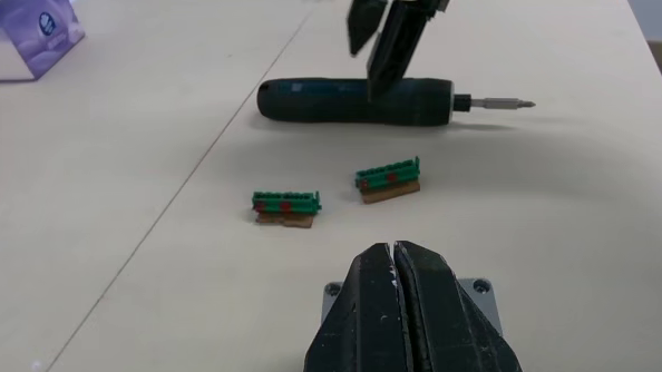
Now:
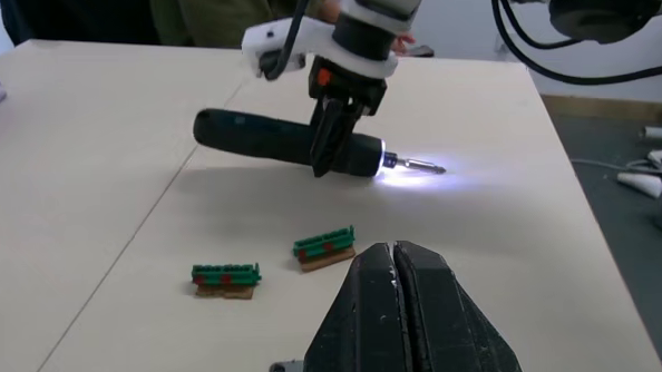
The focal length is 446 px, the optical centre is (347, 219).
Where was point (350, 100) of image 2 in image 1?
moved
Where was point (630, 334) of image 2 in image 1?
out of view
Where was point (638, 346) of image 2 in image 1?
out of view
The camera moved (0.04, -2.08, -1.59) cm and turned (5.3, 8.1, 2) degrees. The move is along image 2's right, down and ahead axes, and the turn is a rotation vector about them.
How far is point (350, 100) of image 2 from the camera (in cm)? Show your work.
In image 1: it moved, so can't triangulate
Depth by eye ≈ 37.5 cm
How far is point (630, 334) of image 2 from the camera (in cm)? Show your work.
In image 1: out of view, so can't triangulate
Depth by eye ≈ 30.3 cm
